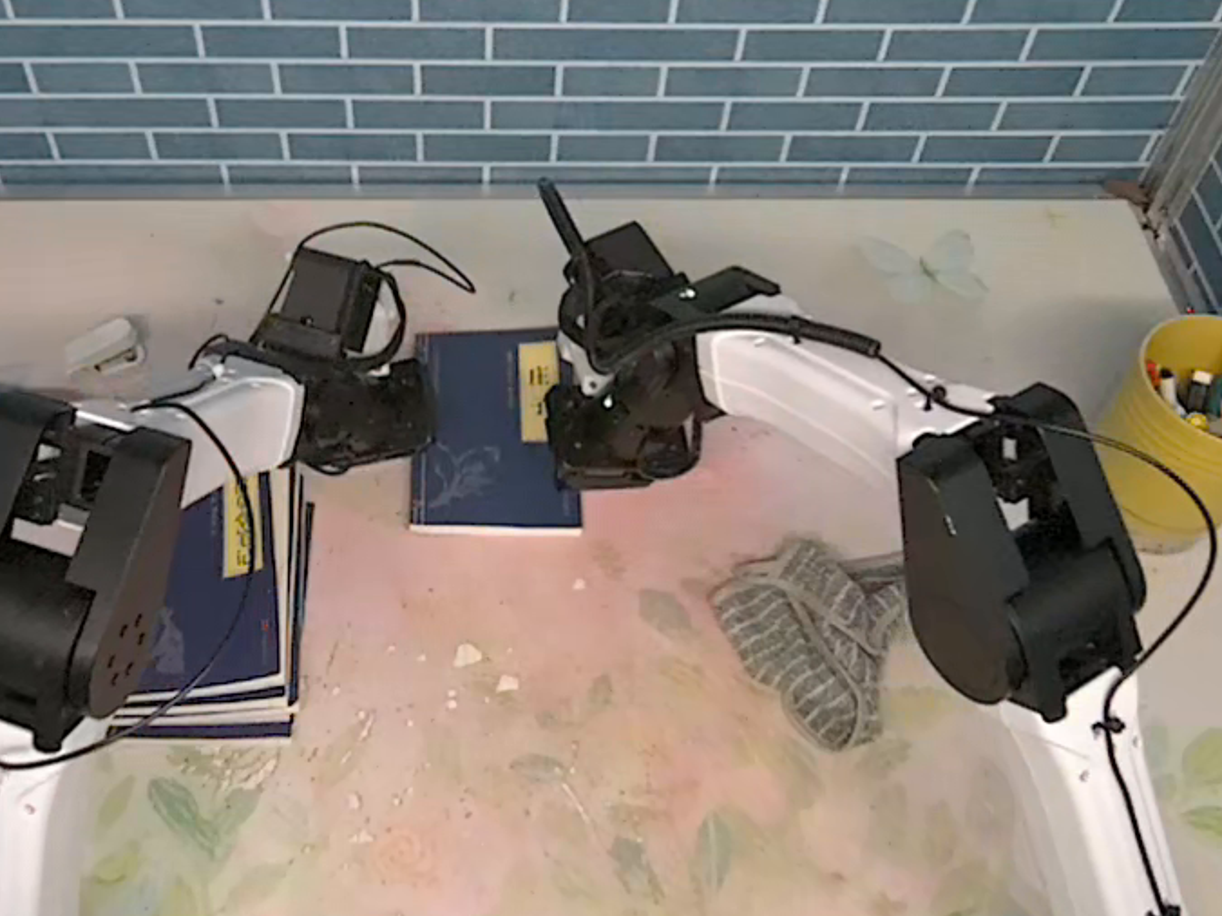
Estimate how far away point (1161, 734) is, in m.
0.91
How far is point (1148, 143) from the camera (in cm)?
124.3
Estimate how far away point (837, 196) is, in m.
1.29
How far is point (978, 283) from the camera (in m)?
1.18
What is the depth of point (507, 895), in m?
0.84
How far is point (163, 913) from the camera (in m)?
0.83
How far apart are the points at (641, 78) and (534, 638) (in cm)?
48.9
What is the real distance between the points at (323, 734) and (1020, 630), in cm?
48.8
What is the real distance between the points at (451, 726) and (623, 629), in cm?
14.4
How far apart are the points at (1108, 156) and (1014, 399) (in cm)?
72.6
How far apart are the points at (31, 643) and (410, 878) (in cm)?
39.2
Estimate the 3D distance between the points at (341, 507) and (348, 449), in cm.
10.5
